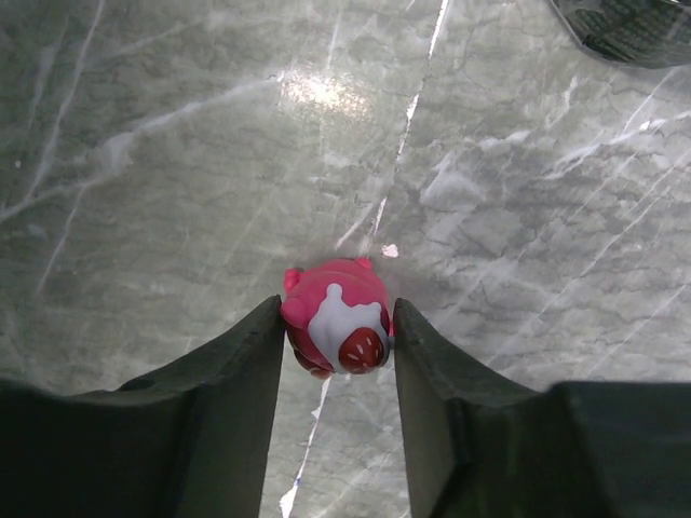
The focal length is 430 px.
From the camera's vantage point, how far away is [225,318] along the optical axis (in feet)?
0.627

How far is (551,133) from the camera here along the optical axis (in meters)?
0.159

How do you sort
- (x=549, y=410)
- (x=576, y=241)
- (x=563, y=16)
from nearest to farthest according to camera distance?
(x=549, y=410) → (x=563, y=16) → (x=576, y=241)

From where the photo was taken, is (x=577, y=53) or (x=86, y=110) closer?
(x=577, y=53)

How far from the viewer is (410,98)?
0.161 meters

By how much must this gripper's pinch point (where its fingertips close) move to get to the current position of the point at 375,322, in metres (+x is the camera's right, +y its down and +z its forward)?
(0.012, 0.001, -0.021)

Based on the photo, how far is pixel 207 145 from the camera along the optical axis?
0.173m

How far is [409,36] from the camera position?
156 mm

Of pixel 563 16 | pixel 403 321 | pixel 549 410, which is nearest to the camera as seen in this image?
pixel 549 410

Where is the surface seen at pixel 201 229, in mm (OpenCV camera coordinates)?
(-65, -12, 182)

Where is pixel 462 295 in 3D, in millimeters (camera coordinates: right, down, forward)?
(46, 16, 178)

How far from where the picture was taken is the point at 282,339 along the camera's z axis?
12.5cm

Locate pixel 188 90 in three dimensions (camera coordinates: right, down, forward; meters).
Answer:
(-0.066, -0.066, 0.168)

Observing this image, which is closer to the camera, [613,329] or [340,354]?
[340,354]

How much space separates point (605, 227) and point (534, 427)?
157 millimetres

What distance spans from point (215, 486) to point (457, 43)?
0.514 ft

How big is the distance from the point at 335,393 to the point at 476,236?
0.095 meters

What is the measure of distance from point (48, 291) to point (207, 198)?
0.093 m

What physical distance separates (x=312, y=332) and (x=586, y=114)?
0.128m

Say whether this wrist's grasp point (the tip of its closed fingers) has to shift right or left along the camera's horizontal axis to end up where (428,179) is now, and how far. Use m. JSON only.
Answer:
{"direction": "right", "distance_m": 0.035}

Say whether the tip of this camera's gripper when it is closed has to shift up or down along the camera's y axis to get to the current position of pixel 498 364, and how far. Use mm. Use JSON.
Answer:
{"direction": "down", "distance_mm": 28}

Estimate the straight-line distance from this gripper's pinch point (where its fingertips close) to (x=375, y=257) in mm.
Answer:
37

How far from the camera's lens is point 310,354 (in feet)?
0.433

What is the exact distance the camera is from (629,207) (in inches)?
6.42

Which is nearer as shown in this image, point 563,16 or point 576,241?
point 563,16

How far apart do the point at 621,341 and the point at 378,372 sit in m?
0.103

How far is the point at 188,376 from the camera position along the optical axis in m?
0.081
